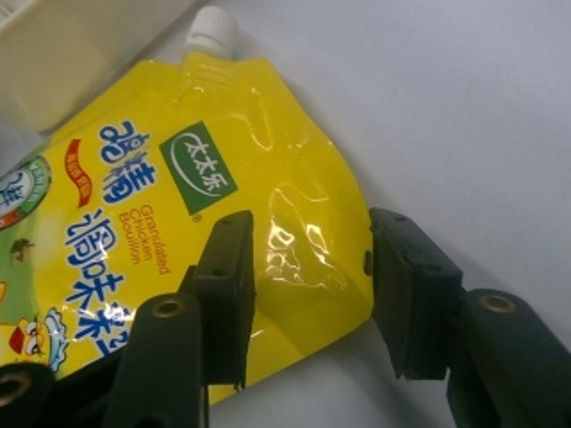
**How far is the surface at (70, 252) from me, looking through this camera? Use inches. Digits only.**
5.3

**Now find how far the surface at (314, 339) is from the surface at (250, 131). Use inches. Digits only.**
3.0

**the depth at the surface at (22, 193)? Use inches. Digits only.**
6.1

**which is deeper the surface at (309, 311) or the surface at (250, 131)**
surface at (250, 131)

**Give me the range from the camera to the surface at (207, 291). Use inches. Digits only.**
2.8

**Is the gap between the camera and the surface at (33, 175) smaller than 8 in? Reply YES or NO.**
YES.

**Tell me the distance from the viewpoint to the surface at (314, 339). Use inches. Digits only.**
4.2

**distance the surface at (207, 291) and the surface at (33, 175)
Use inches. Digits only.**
5.2

